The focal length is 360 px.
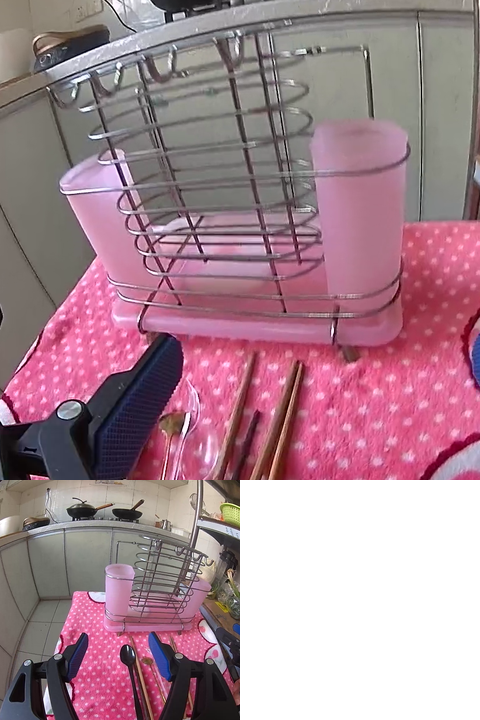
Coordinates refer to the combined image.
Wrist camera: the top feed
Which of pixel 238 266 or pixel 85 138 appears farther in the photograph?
pixel 85 138

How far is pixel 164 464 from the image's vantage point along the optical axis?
0.742ft

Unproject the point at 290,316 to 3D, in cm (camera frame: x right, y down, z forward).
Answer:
(3.7, 5.9, 26.9)

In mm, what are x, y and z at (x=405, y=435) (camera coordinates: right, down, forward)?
(102, 133, 196)

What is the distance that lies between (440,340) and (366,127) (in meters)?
0.179

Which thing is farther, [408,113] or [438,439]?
[408,113]

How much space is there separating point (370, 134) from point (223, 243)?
0.204 m

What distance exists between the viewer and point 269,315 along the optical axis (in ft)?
0.906

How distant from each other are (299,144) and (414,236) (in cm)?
69.2

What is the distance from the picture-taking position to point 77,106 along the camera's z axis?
1.056 m

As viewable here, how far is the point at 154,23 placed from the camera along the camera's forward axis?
1.359m

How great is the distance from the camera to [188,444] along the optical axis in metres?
0.237

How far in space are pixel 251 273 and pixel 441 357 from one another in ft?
0.589

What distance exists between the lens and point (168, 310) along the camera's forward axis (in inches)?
12.41

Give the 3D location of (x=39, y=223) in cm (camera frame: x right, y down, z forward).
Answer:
(-66.5, -4.8, 103.9)

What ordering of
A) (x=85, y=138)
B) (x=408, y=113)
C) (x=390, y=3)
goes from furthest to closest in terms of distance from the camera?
1. (x=85, y=138)
2. (x=408, y=113)
3. (x=390, y=3)

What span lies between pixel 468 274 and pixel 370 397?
0.156 meters

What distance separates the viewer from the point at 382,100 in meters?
0.861

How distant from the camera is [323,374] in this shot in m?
0.261

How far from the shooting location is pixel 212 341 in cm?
32.0

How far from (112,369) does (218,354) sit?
110 mm

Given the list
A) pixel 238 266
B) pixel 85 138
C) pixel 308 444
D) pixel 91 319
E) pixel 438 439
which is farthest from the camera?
pixel 85 138

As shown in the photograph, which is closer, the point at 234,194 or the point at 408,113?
the point at 408,113
